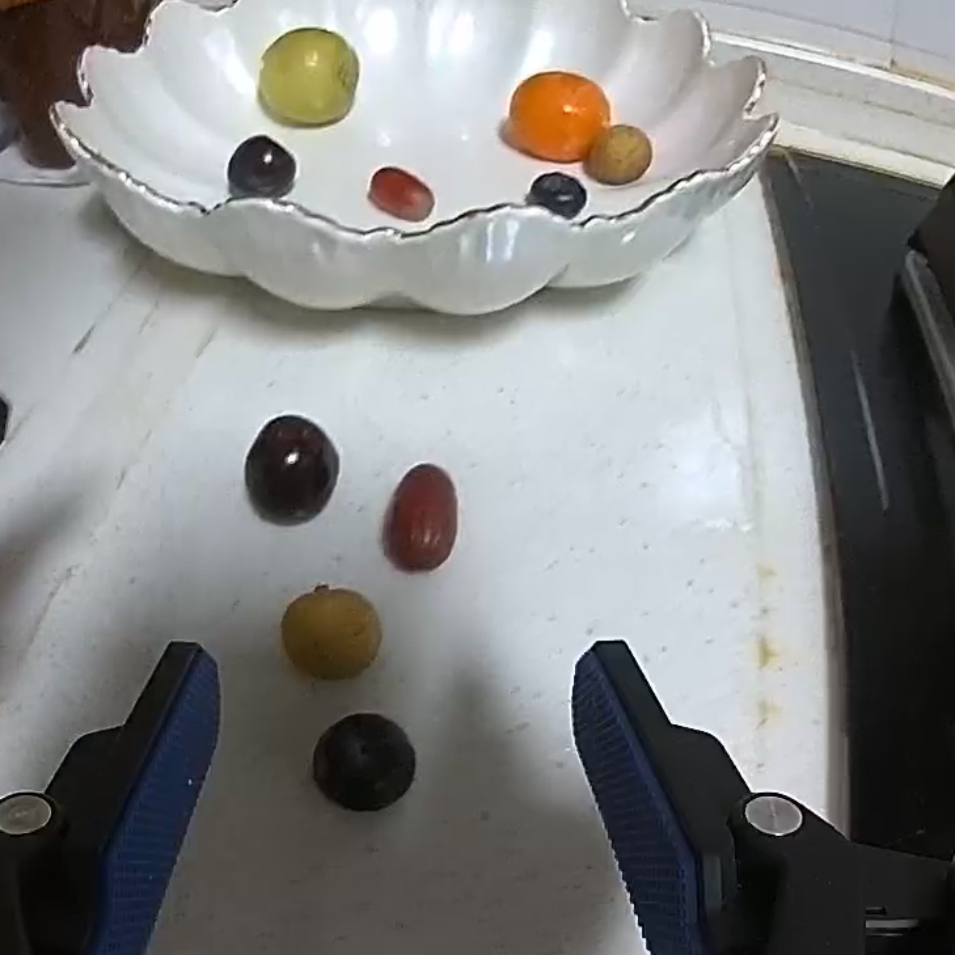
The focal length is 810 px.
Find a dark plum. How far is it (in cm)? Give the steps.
Pixel: (292, 467)
Edges: (291, 415), (291, 525)
Size in the image = 525 - 415 = 110 px
True size ~ 3.0 cm
Distance from the camera = focal length * true size / size in the image = 810 * 3.0 / 110 = 22.1 cm
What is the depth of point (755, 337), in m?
0.270
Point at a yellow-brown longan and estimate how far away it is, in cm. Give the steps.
Pixel: (329, 630)
Edges: (279, 627), (381, 642)
Size in the image = sqrt((381 - 279)**2 + (642 - 627)**2) = 103 px
True size ~ 2.4 cm
Distance from the camera = focal length * true size / size in the image = 810 * 2.4 / 103 = 18.9 cm
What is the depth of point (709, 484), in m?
0.225
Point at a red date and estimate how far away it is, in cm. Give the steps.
Pixel: (418, 519)
Edges: (420, 464), (420, 573)
Size in the image = 573 - 464 = 109 px
True size ~ 2.9 cm
Distance from the camera = focal length * true size / size in the image = 810 * 2.9 / 109 = 21.6 cm
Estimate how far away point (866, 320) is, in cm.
27.0
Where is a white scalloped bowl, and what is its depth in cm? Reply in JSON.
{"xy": [656, 219], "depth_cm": 22.0}
